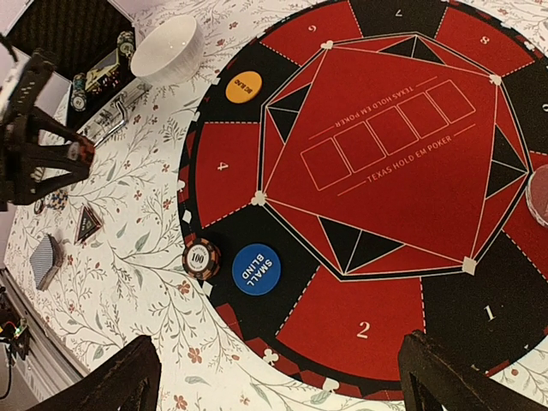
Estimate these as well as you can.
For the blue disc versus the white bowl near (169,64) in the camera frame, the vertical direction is down.
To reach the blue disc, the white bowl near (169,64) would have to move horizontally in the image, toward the right.
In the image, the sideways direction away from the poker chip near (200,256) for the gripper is right.
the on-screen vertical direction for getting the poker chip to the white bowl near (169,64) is up
